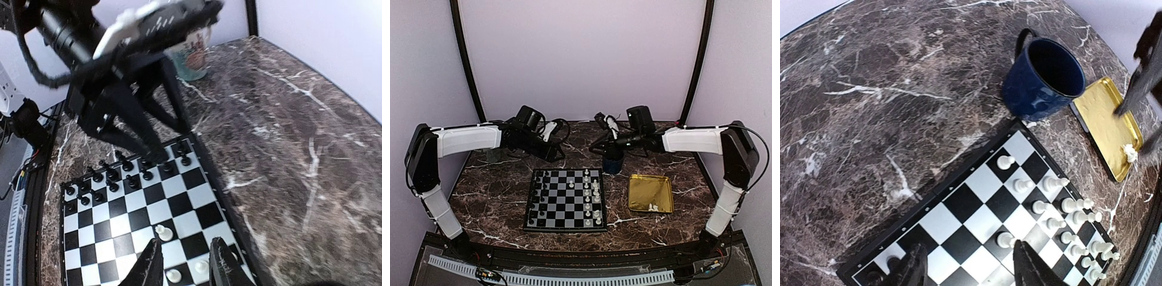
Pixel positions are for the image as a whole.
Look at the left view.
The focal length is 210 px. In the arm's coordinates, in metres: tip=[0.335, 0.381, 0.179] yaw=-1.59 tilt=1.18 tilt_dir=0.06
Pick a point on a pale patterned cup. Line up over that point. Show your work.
Pale patterned cup: pixel (194, 56)
Where the gripper would land: (214, 274)
Error right in the image ≈ 0.001 m
Error up in the image ≈ 0.426 m
Image right, in the arm's axes = (cos(yaw), sin(yaw)) = (cos(-1.59), sin(-1.59)) = (-0.019, -1.000)
Image up, in the arm's axes = (-sin(yaw), cos(yaw)) = (1.000, -0.019)
Move = error right · image right + error up · image up = 0.001 · (-0.019, -1.000) + 0.426 · (1.000, -0.019) = (0.426, -0.009) m
Goal = tip + move = (0.335, 0.381) + (0.426, -0.009) = (0.761, 0.372) m
Distance to move = √(0.426² + (-0.009)²) = 0.426 m
Lined up already (within 0.02 m)? 0.426 ≥ 0.02, so no
